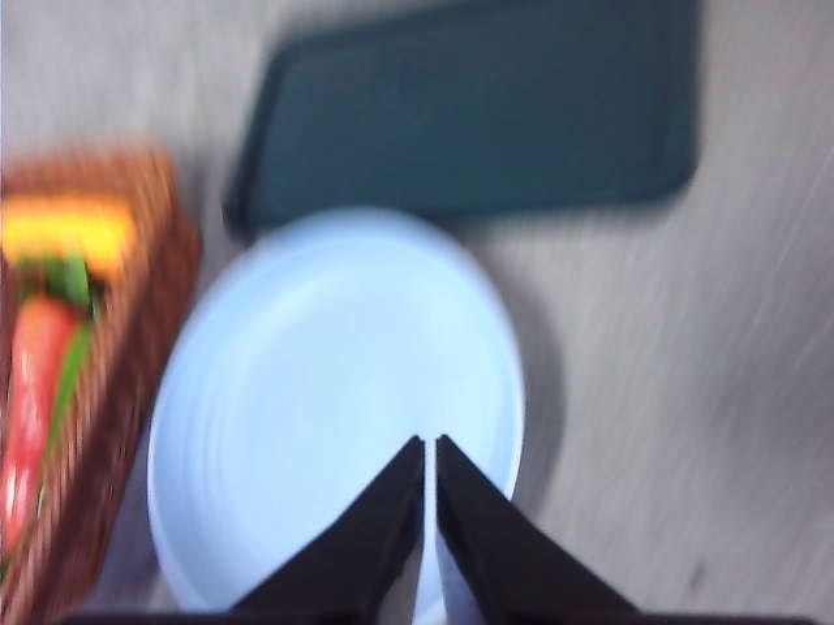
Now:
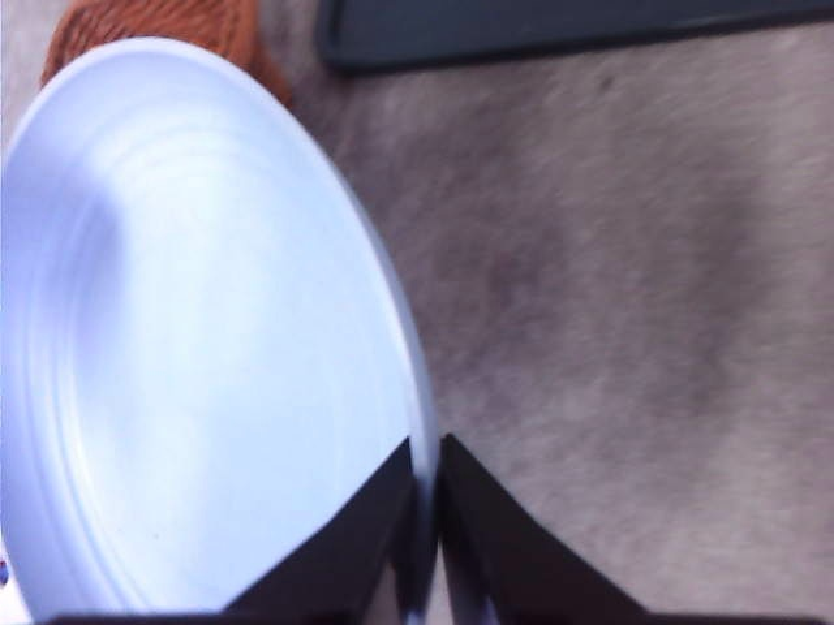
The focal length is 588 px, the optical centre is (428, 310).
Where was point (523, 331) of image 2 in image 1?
hidden
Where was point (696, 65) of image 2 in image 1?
[522, 246]
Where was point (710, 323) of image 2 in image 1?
[541, 449]
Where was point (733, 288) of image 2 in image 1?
[555, 420]
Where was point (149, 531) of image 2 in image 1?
out of view
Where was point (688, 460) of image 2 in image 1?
hidden
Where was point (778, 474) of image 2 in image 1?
hidden
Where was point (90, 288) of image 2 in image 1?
out of view
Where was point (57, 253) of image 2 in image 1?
out of view
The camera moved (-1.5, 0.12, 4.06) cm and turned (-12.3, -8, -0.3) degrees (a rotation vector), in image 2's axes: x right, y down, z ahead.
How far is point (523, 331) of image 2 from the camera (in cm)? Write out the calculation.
Match in image 1: hidden, so can't triangulate
Depth by eye ≈ 23.4 cm
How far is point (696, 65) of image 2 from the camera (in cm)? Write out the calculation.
Match in image 1: (522, 246)
Lens distortion: small
With the camera's turn undone = (522, 246) rotated by (12.3, 8, 0.3) degrees = (617, 109)
Disparity in x = 617 − 696 = -79 px
Pixels from centre = 617 − 428 = 189 px
Depth = (focal length × move right − pixels from centre × move ahead) / disparity = (588 × (-1.5) − 189 × 4.06) / (-79) = (-882 − 767.34) / (-79) = -1649.34 / (-79) = 20.9 cm
